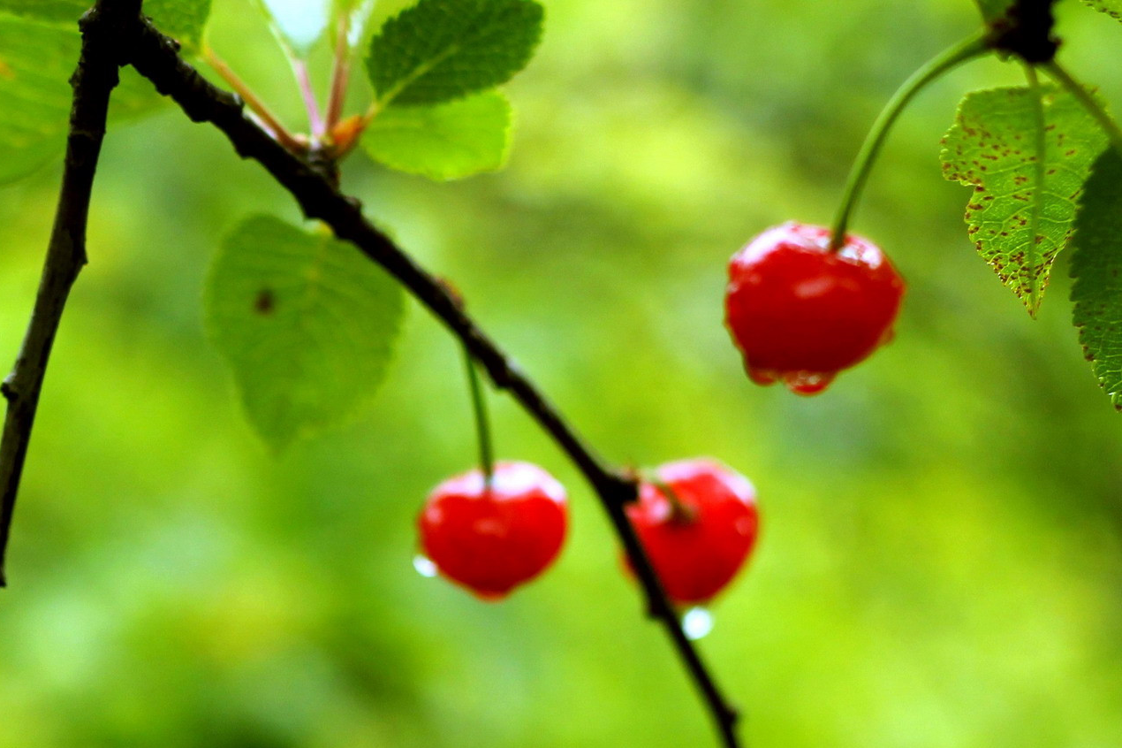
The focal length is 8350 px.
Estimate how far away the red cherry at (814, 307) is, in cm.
96.0
